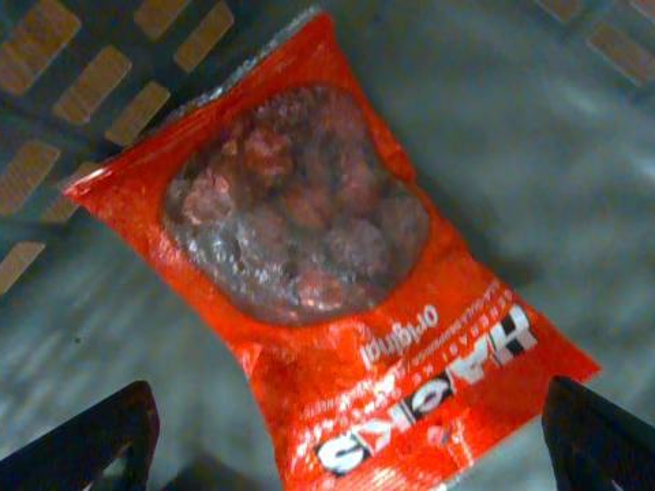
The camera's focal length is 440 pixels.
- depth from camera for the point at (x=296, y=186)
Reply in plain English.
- Around 16.0 cm.
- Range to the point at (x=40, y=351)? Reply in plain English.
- About 19.2 cm.
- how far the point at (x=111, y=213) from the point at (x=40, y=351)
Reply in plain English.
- About 7.3 cm, straight-line.
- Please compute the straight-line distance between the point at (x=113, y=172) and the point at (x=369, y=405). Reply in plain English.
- Around 12.7 cm.
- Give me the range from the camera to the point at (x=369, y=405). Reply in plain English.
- Around 15.8 cm.
